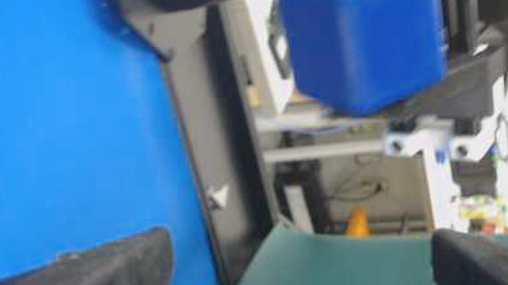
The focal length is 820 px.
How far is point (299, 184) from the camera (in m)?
3.174
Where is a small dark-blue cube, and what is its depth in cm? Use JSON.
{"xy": [365, 31], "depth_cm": 24.4}
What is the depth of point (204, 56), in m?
0.834
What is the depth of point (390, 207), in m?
3.526
